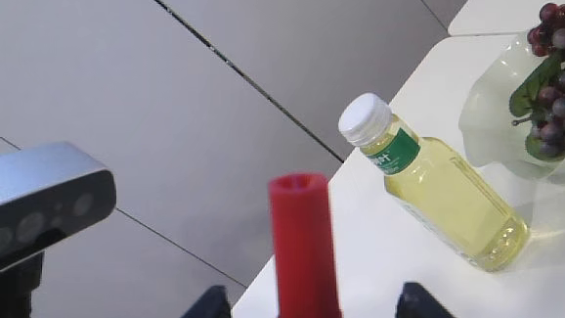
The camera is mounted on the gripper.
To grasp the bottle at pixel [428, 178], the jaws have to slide right.
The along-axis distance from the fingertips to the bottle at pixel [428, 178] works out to 10.3 inches.
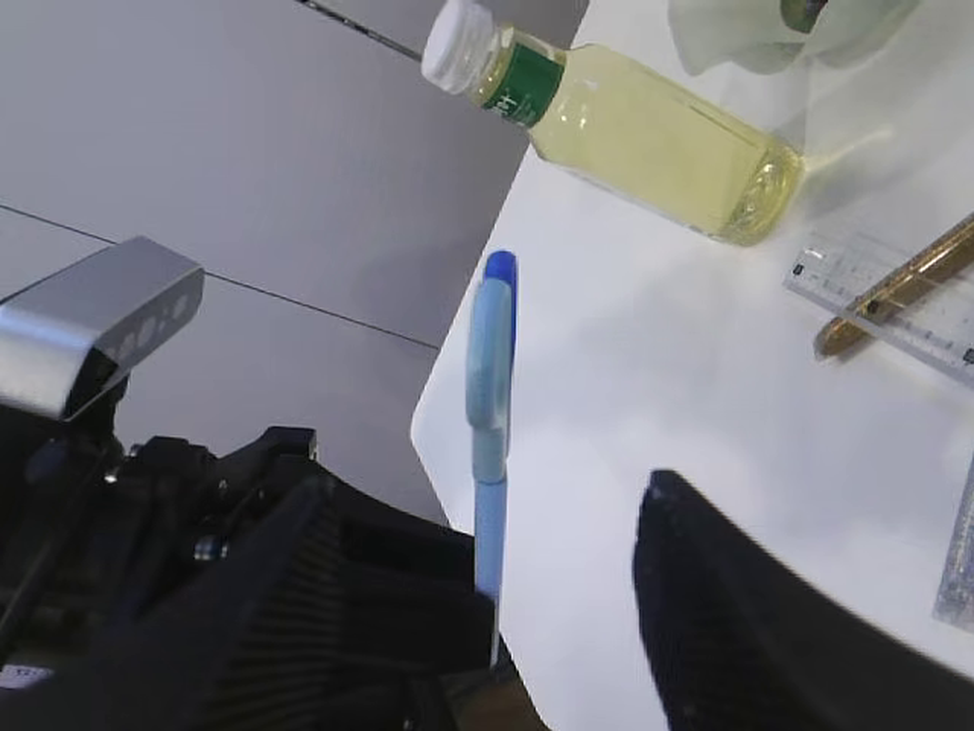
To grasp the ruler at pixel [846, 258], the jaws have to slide right.
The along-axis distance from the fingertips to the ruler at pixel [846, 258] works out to 9.2 inches.
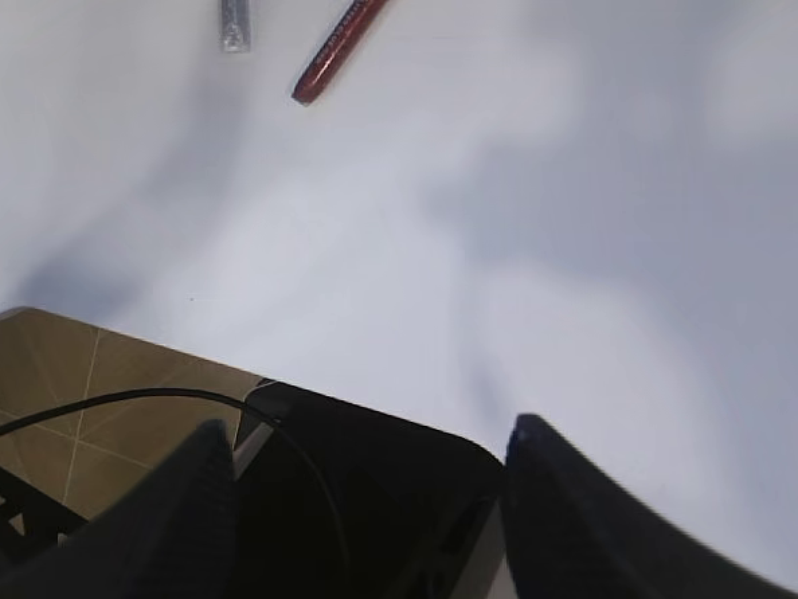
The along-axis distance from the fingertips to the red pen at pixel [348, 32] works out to 11.7 inches.
